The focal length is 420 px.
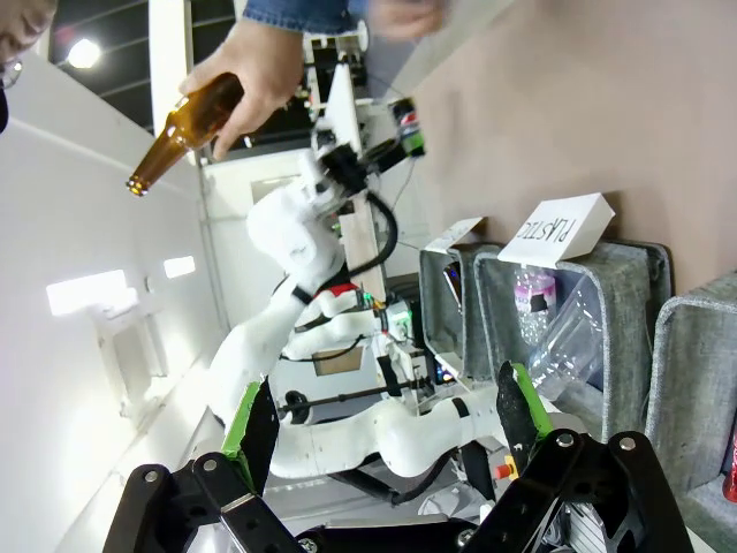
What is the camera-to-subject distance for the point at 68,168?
2.134 meters

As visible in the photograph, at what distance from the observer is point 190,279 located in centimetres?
446.1

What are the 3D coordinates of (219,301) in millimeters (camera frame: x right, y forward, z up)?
(-2055, 5504, -228)

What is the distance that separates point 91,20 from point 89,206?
14.954ft

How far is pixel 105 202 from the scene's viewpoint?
2.646 meters

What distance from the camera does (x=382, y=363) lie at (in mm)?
2133

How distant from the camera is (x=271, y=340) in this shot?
0.762m

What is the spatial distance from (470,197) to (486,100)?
209 mm

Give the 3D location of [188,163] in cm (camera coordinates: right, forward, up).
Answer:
(-246.2, 518.3, 165.5)

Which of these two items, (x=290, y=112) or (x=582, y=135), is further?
(x=290, y=112)

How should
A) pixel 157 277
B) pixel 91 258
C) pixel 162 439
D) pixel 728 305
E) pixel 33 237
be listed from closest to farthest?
pixel 728 305, pixel 33 237, pixel 91 258, pixel 162 439, pixel 157 277

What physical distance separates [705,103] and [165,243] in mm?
4316

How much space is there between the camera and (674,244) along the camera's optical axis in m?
0.326

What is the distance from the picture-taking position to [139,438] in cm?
238.1

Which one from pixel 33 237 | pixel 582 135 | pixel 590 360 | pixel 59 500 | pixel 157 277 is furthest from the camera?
pixel 157 277

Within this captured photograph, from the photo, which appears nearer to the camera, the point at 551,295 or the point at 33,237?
the point at 551,295

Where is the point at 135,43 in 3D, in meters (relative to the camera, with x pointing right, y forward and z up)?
(-3.447, 4.759, 3.558)

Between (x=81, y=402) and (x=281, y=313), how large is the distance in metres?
1.891

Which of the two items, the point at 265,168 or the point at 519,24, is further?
the point at 265,168

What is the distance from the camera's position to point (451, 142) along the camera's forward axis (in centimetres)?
81.9

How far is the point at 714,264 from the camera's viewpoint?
0.914 feet

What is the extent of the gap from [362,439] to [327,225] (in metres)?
0.454

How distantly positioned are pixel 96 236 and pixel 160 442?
1.539 m
